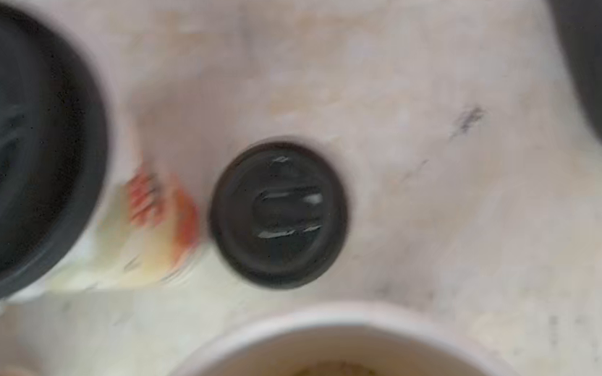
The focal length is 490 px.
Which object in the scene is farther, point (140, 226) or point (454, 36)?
point (454, 36)

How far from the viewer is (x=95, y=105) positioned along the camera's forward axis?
15.5 centimetres

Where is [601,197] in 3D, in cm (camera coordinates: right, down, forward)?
(20.0, 0.6, 30.5)

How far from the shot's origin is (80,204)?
152mm

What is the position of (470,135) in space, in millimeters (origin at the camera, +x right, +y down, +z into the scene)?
(117, -33, 323)

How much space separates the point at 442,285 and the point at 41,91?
0.792 ft

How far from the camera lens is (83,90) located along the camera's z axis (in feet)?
0.507

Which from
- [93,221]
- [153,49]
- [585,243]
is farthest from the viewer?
[153,49]

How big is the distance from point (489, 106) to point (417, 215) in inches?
3.48

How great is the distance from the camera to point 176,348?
0.309 meters

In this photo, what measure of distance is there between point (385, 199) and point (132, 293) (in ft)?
0.566

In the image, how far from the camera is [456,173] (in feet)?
1.044

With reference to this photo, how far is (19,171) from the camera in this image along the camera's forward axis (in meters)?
0.142

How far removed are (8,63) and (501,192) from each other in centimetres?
27.4

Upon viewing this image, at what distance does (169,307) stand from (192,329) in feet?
0.066

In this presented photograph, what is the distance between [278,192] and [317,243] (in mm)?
39

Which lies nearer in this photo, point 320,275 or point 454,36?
point 320,275

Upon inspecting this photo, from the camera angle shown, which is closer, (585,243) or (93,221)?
(93,221)

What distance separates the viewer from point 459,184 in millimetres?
316

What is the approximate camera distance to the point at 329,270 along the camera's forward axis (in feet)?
1.022

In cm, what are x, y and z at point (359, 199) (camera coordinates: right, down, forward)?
(4.0, 0.7, 32.0)

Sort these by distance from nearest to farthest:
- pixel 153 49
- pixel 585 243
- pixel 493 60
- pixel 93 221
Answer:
pixel 93 221 < pixel 585 243 < pixel 493 60 < pixel 153 49

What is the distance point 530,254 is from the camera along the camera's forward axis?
301 millimetres
